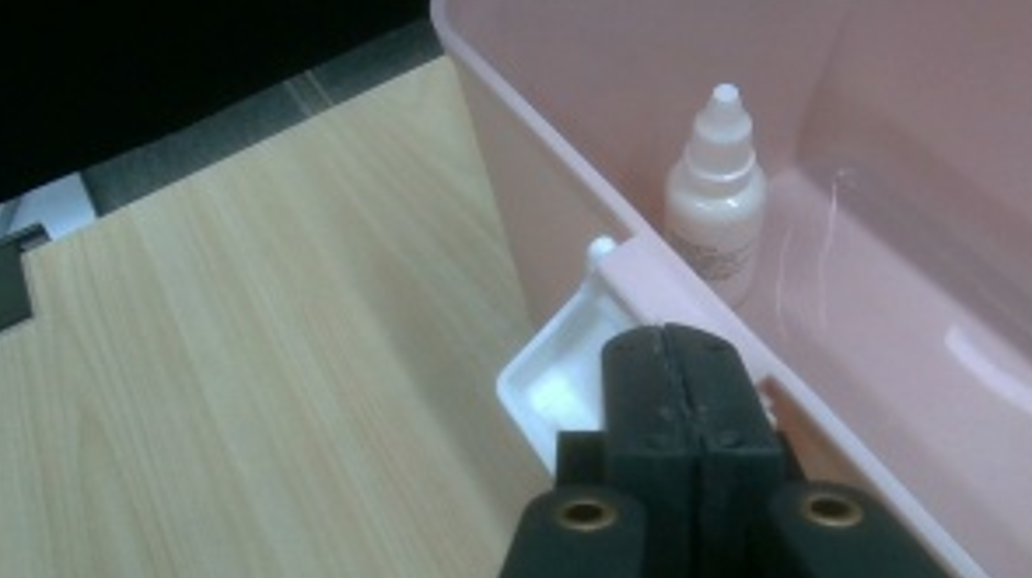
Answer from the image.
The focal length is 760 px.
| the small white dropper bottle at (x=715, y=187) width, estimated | 2.8 cm |
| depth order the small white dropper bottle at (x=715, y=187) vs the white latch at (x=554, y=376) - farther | the small white dropper bottle |
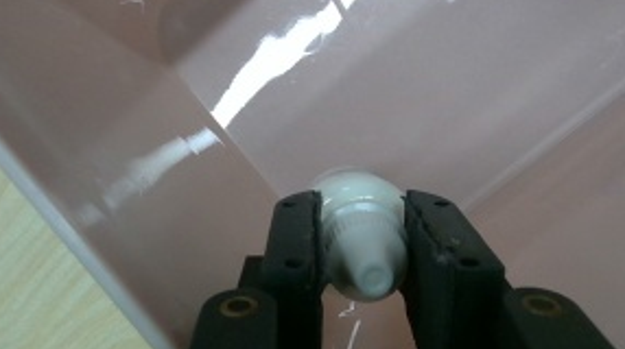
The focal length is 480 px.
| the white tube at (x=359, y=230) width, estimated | 1.6 cm |
